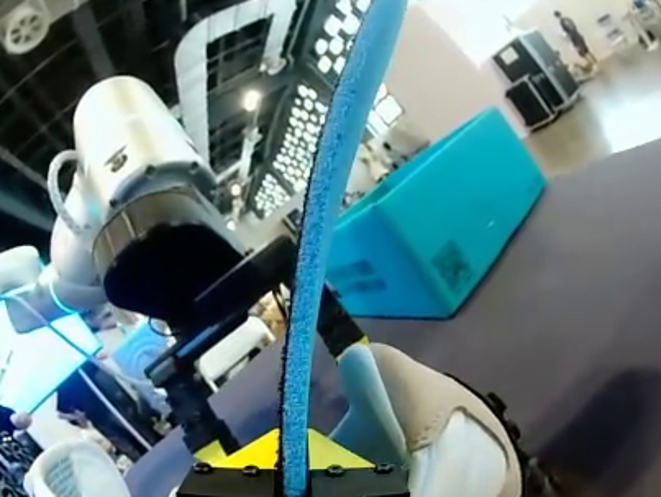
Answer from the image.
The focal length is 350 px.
1. Quick one: depth of pixel x=340, y=294?
548mm.
2. What's the camera's distance to pixel x=532, y=430?
155mm.
3. Quick sanity check: pixel x=350, y=299 more than 700mm out from the camera?
No.
